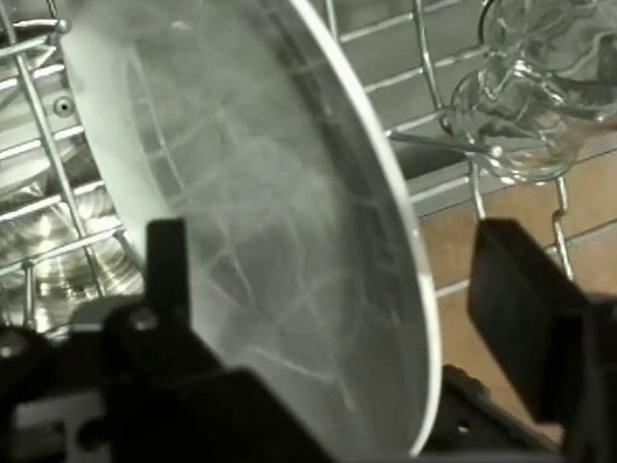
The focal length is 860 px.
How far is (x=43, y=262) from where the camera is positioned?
35.9 centimetres

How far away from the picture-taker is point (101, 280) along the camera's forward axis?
34.4cm

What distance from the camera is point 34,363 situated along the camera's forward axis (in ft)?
0.361

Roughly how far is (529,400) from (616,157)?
0.313 m

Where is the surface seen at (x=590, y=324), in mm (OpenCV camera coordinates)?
(41, 13, 134)

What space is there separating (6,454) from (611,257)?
394 mm

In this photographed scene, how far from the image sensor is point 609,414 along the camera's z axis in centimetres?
10.3

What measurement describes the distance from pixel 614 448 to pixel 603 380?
0.051 feet

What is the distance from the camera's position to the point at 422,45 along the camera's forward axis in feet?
1.279

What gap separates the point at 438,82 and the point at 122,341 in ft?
1.006

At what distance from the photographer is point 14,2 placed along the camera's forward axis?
1.124ft

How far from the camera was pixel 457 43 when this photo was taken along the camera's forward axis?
39.9 cm

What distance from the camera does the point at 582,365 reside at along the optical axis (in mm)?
130

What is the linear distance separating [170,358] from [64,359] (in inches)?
0.68

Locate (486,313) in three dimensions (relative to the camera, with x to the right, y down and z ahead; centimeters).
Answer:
(3.3, 1.6, 17.1)

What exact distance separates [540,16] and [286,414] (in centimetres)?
24.7

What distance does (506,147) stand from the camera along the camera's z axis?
0.366 meters

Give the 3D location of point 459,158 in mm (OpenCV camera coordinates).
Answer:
(67, -34, 403)
